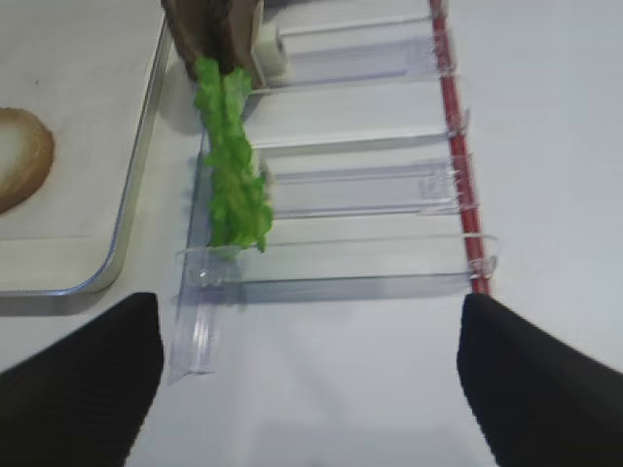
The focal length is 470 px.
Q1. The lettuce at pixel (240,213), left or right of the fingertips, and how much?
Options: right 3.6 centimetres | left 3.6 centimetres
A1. left 3.6 centimetres

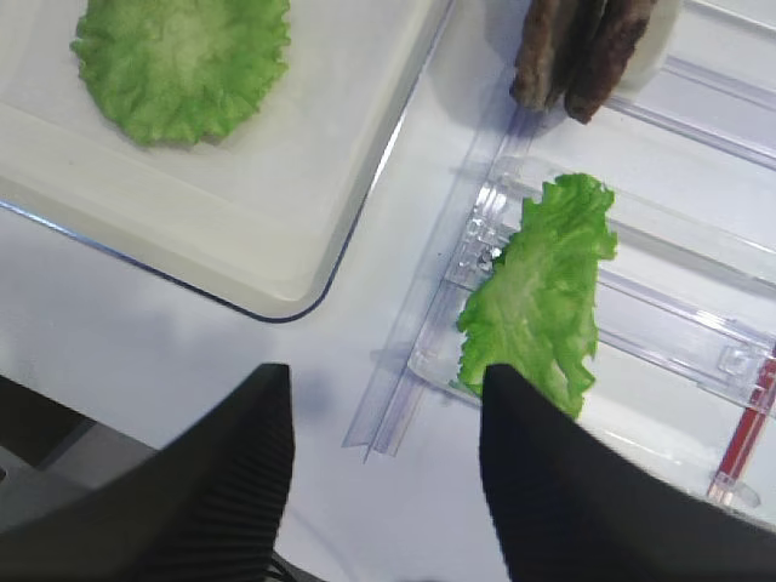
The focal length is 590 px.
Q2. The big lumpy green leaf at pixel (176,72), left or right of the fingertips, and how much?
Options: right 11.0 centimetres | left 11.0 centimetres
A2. left 11.0 centimetres

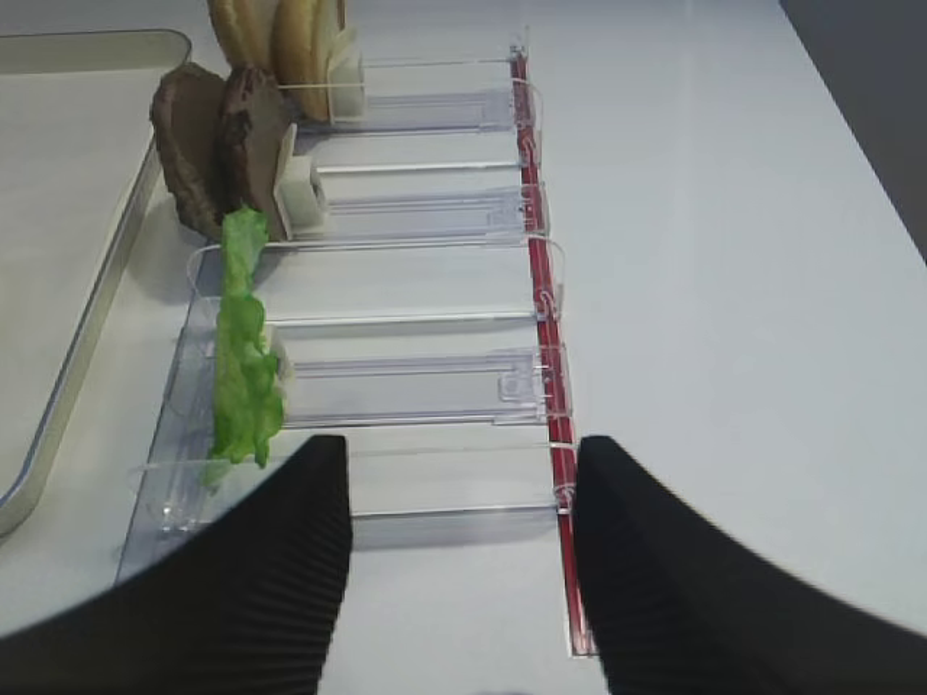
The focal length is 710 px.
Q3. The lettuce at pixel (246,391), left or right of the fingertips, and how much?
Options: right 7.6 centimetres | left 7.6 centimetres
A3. left 7.6 centimetres

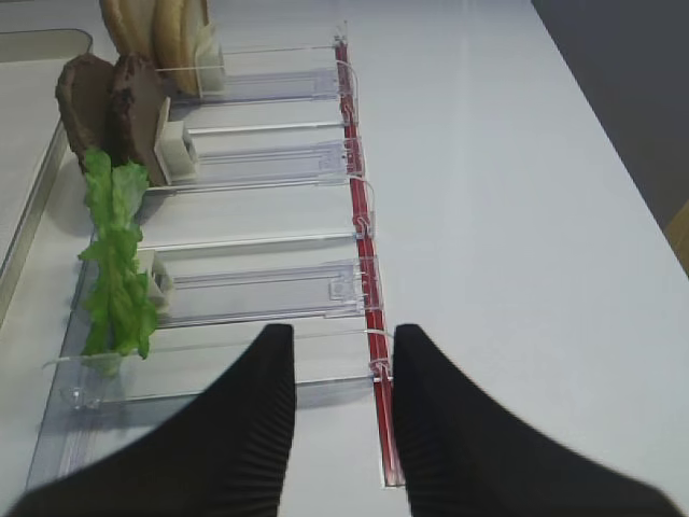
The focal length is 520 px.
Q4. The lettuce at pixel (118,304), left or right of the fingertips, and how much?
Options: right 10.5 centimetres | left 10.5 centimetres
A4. left 10.5 centimetres

